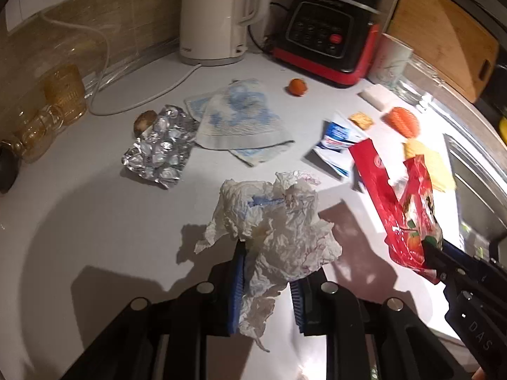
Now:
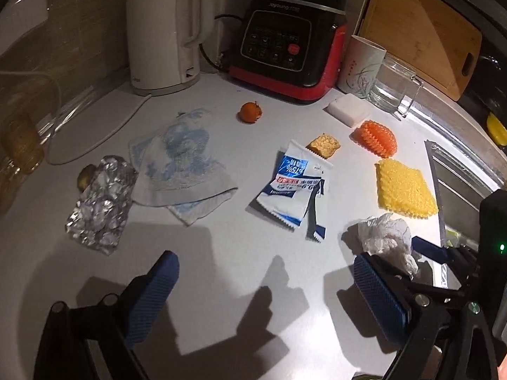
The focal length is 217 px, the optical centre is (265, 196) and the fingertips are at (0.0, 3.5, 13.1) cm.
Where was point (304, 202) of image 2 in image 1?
[350, 159]
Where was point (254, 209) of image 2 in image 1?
[308, 160]
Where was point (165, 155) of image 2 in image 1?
[229, 108]
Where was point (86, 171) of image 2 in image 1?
[145, 115]
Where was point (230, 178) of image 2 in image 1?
[288, 132]
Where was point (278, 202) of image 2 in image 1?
[330, 155]
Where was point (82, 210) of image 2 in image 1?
[142, 146]
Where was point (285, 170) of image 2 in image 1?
[332, 133]
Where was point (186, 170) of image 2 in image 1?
[254, 118]
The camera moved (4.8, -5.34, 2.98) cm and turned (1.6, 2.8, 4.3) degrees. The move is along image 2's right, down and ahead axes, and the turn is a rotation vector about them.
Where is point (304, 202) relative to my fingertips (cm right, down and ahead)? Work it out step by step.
In image 1: (350, 159)
Lens distortion: too large to triangulate
Estimated depth ~ 22.5 cm
Right of the camera = (x - centre x) * depth / focal length = (304 - 265) * 22.5 / 217 = 4.0 cm
Down from the camera = (y - centre y) * depth / focal length = (202 - 196) * 22.5 / 217 = 0.6 cm
From the fingertips = (right, down, depth) - fingertips = (4.0, 0.6, 22.5) - (0.0, 3.5, 13.1) = (4.0, -2.9, 9.4) cm
Would the fingertips close on that exact spot? no
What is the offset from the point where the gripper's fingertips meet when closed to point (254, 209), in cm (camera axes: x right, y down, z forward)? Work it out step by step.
In image 1: (308, 160)
Lens distortion: small
Corrected for the turn = (308, 160) rotated by (-1.6, -2.8, -4.3) degrees = (294, 164)
Shift in y = 164 - 209 = -45 px
Pixels from centre = 164 - 196 = -32 px
Depth = (focal length * move down - pixels from centre * move ahead) / shift = (217 * (-5.34) - (-32) * 2.98) / (-45) = (-1158.78 - (-95.36)) / (-45) = -1063.42 / (-45) = 23.6 cm
Right of the camera = (x - centre x) * depth / focal length = (254 - 265) * 23.6 / 217 = -1.2 cm
Down from the camera = (y - centre y) * depth / focal length = (209 - 196) * 23.6 / 217 = 1.4 cm
From the fingertips = (right, down, depth) - fingertips = (-1.2, 1.4, 23.6) - (0.0, 3.5, 13.1) = (-1.2, -2.1, 10.5) cm
Would the fingertips close on that exact spot? no
